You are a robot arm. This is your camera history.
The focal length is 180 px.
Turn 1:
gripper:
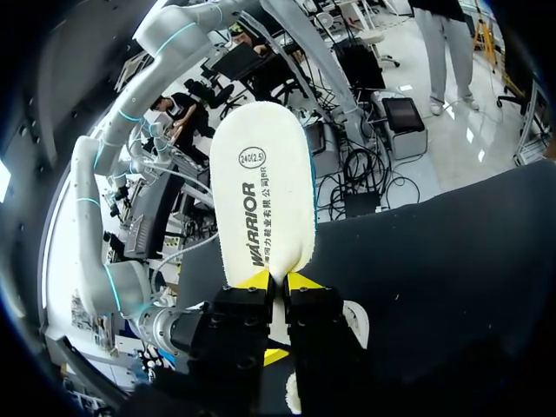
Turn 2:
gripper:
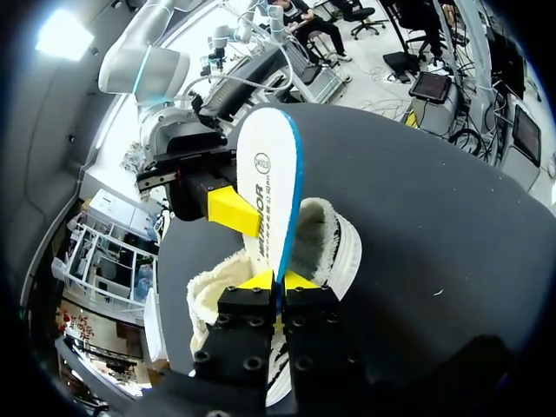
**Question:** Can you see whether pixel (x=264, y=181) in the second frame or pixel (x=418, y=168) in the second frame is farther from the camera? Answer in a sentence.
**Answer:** Comparing pixel (x=418, y=168) in the second frame and pixel (x=264, y=181) in the second frame, the more distant object is pixel (x=418, y=168) in the second frame.

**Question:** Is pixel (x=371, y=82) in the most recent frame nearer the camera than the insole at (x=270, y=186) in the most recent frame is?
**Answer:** No.

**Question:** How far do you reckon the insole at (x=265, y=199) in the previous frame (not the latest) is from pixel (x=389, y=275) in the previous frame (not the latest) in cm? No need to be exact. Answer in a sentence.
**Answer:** As the crow flies, the insole at (x=265, y=199) in the previous frame (not the latest) to pixel (x=389, y=275) in the previous frame (not the latest) is 23 cm.

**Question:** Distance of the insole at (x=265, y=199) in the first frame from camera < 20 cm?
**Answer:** Yes.

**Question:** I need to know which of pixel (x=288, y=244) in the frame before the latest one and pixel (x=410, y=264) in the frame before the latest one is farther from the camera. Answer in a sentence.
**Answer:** Looking at pixel (x=288, y=244) in the frame before the latest one and pixel (x=410, y=264) in the frame before the latest one, the one further back is pixel (x=410, y=264) in the frame before the latest one.

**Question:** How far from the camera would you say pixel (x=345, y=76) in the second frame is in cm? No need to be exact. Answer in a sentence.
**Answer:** In camera coordinates, pixel (x=345, y=76) in the second frame has a depth of 150 cm.

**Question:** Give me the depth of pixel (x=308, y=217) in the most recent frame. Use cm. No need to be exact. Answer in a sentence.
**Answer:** Pixel (x=308, y=217) in the most recent frame has a depth from the camera of 14 cm.

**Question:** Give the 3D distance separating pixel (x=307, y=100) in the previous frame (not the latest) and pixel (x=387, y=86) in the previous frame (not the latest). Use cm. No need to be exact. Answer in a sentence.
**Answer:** The segment joining pixel (x=307, y=100) in the previous frame (not the latest) and pixel (x=387, y=86) in the previous frame (not the latest) has a length of 95 cm.

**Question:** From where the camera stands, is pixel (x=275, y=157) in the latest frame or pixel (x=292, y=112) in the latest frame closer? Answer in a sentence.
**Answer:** For pixel (x=275, y=157) in the latest frame versus pixel (x=292, y=112) in the latest frame, closer to the camera is pixel (x=275, y=157) in the latest frame.

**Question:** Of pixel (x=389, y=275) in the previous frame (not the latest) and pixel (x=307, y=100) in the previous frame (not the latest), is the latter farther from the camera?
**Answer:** Yes.

